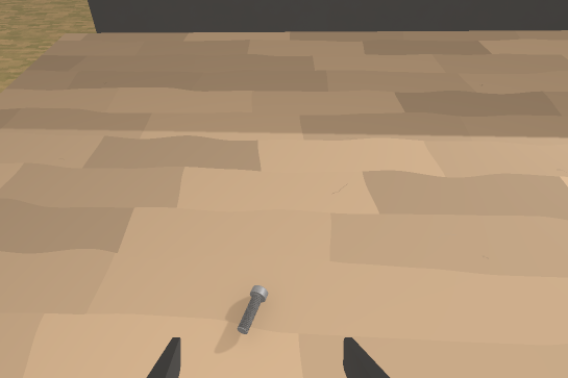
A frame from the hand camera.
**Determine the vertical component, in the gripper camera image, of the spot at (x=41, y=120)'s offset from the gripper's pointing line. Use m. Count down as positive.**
-0.104

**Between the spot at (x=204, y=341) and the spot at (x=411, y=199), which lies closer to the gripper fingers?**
spot at (x=204, y=341)

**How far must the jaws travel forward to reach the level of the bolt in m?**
0.047

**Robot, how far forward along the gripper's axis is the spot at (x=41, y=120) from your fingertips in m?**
0.218

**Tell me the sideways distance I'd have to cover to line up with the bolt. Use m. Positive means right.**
-0.002

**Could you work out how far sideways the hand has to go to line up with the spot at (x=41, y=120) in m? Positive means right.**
-0.196

